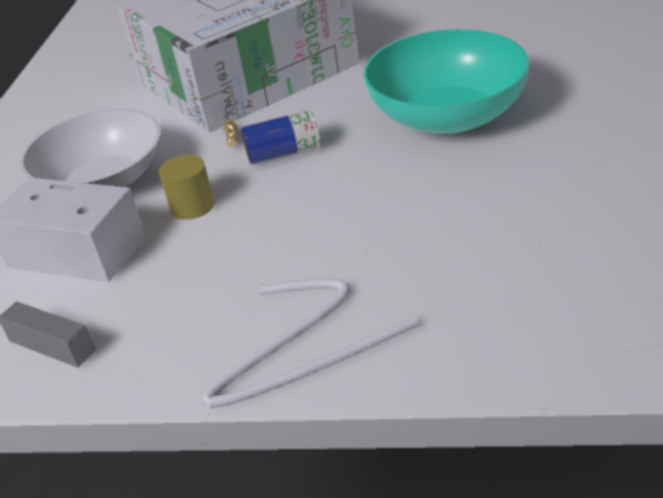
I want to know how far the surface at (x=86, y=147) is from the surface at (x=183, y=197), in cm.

15.4 cm

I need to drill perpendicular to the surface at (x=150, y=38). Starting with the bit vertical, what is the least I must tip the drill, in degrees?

90 deg

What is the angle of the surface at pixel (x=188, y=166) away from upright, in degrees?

90 deg

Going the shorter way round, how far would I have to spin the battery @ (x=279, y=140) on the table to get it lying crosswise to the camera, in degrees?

16 deg

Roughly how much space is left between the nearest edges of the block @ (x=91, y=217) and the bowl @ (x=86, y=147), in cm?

0.7 cm

